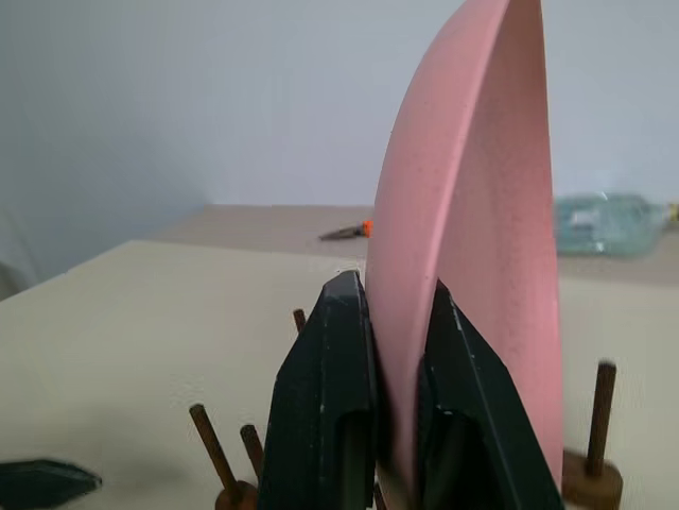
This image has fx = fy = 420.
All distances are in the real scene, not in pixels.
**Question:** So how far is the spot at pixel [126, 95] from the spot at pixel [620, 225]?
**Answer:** The straight-line distance between the spot at pixel [126, 95] and the spot at pixel [620, 225] is 934mm.

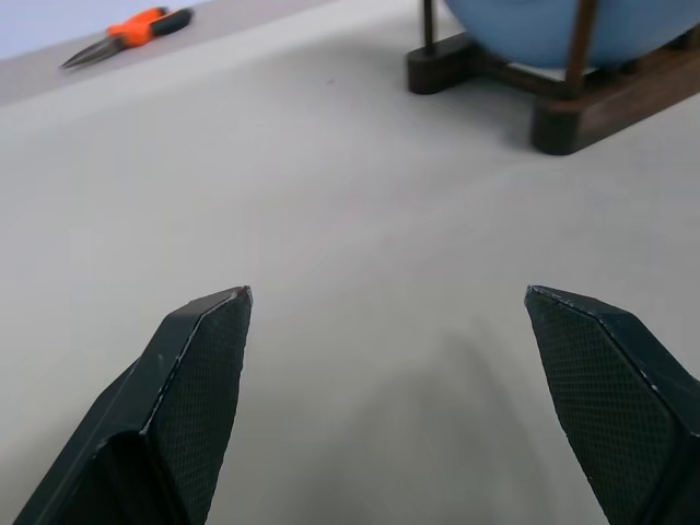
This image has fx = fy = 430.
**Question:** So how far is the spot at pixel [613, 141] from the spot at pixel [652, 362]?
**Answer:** The straight-line distance between the spot at pixel [613, 141] and the spot at pixel [652, 362] is 149mm.

